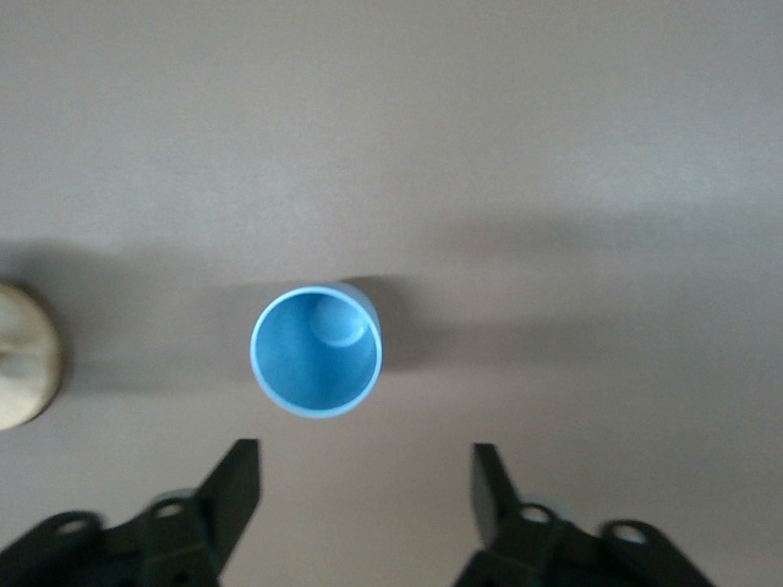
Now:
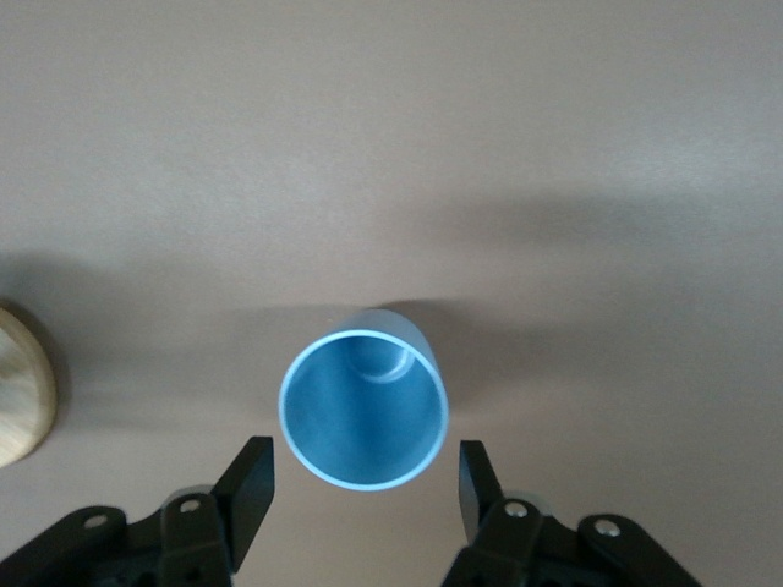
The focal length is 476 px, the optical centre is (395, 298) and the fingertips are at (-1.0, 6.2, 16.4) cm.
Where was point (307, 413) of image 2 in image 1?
[271, 352]
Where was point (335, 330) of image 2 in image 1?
[294, 291]
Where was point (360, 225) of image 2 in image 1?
[320, 214]
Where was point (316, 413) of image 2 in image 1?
[278, 351]
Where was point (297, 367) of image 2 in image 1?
[263, 318]
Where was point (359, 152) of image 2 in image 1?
[319, 154]
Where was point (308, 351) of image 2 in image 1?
[272, 305]
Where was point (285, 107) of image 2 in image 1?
[258, 117]
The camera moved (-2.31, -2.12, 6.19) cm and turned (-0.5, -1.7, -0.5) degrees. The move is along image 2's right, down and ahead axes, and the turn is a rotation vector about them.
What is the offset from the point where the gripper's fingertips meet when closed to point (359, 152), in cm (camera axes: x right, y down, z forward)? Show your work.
In image 1: (319, 154)
Lens distortion: small
Without the rotation = (319, 154) rotated by (0.5, 1.7, 0.5) degrees = (335, 149)
Disparity in x = 335 - 359 = -24 px
Pixels from centre = 335 - 395 = -60 px
Depth = (focal length × move right - pixels from centre × move ahead) / disparity = (476 × (-2.31) - (-60) × 6.19) / (-24) = (-1099.56 - (-371.4)) / (-24) = -728.16 / (-24) = 30.3 cm
Right of the camera = (x - centre x) × depth / focal length = (359 - 395) × 30.3 / 476 = -2.3 cm
Down from the camera = (y - centre y) × depth / focal length = (152 - 298) × 30.3 / 476 = -9.3 cm
Offset = (right, down, depth) - fingertips = (-2.3, -9.3, 30.3) - (-1.0, 6.2, 16.4) = (-1.3, -15.5, 13.9) cm
Would the fingertips close on that exact spot? no
